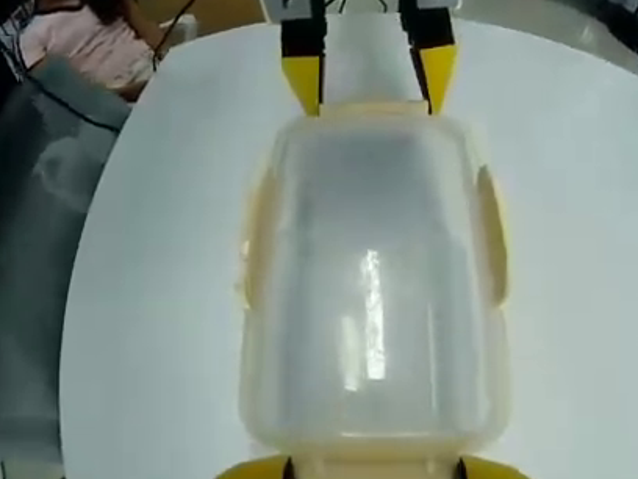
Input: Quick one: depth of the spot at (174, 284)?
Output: 25 cm
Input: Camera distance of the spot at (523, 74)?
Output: 35 cm
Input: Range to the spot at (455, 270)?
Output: 18 cm
